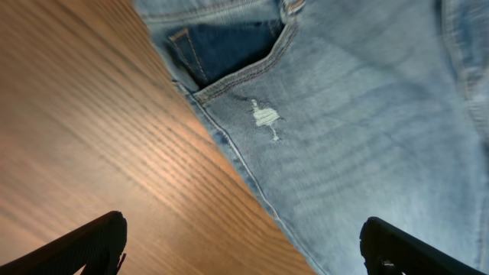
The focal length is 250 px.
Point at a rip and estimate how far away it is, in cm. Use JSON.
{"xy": [265, 114], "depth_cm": 19.6}
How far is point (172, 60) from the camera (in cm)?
17.2
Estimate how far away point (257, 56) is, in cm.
17.6
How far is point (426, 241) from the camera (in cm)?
28.6
